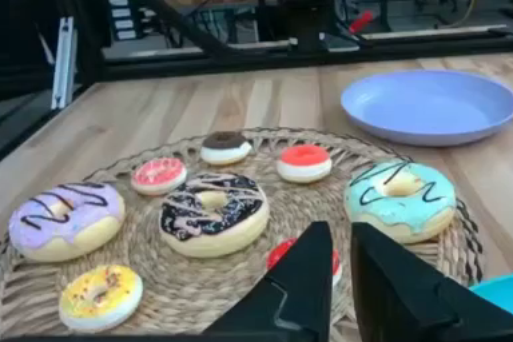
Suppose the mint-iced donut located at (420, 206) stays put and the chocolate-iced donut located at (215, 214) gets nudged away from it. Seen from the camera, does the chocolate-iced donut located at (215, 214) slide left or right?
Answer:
left
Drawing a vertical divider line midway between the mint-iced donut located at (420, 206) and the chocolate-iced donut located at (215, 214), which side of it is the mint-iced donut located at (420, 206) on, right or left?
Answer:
right
